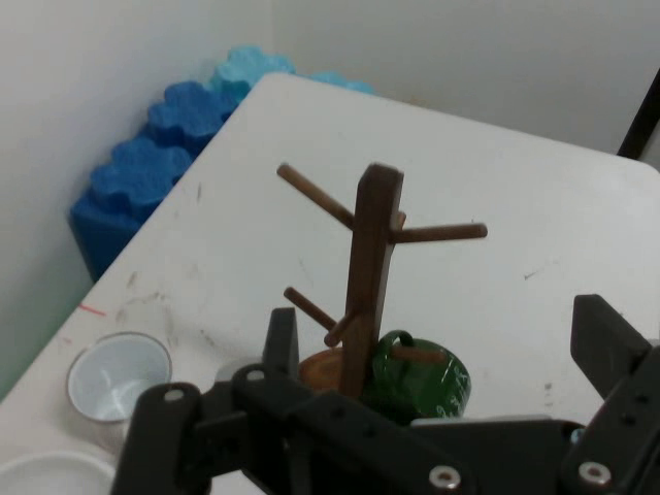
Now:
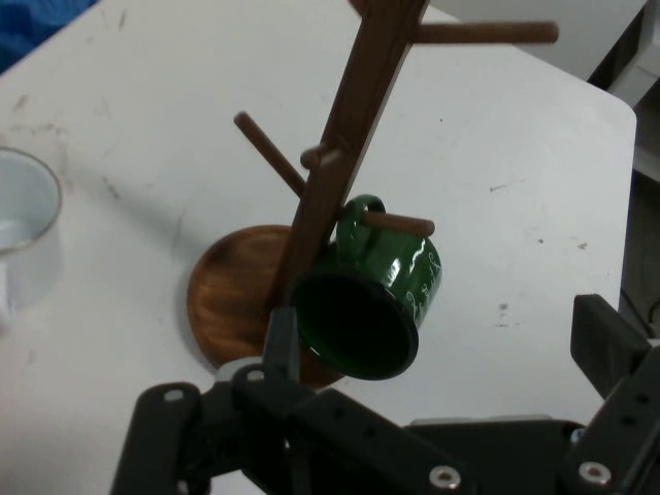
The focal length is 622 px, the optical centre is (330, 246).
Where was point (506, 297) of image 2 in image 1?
[550, 377]
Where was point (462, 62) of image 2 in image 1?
[487, 160]
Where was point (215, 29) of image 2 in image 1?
[271, 181]
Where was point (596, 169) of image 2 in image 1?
[627, 237]
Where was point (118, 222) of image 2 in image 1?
[214, 365]
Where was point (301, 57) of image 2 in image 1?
[344, 189]
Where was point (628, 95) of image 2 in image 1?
out of view
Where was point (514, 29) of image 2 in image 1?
[453, 233]
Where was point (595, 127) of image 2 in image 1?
[622, 195]
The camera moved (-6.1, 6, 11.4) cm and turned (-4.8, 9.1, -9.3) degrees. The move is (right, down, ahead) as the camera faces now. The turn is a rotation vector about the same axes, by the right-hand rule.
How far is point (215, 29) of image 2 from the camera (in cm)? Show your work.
Same point in image 1: (271, 181)
Lens distortion: small
Without the rotation = (271, 181) rotated by (4.8, -9.1, 9.3) degrees = (184, 108)
Shift in y = 108 − 29 = 79 px
Pixels from centre = 108 − 246 = -138 px
Depth = (focal length × move down − pixels from centre × move ahead) ÷ shift = (622 × 6 − (-138) × 11.4) ÷ 79 = (3732 − (-1573.2)) ÷ 79 = 5305.2 ÷ 79 = 67.2 cm
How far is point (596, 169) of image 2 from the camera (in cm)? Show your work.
Same point in image 1: (627, 237)
Lens distortion: small
Without the rotation = (627, 237) rotated by (4.8, -9.1, 9.3) degrees = (516, 225)
Shift in x = 516 − 596 = -80 px
Pixels from centre = 516 − 330 = 186 px
Depth = (focal length × move right − pixels from centre × move ahead) ÷ shift = (622 × (-6.1) − 186 × 11.4) ÷ (-80) = (-3794.2 − 2120.4) ÷ (-80) = -5914.6 ÷ (-80) = 73.9 cm
